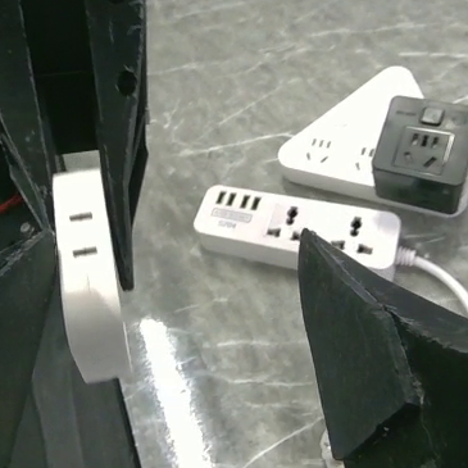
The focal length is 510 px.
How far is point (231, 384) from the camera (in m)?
0.365
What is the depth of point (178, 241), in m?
0.451
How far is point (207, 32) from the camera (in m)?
0.622
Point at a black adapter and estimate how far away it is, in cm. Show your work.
Position in the image: (426, 148)
Opposite edges: (411, 204), (437, 101)
Apparent size = sqrt((437 - 411)^2 + (204 - 101)^2) = 106 px
Physical size ≈ 7.6 cm
Distance = focal length * physical size / apparent size = 510 * 7.6 / 106 = 36.6 cm
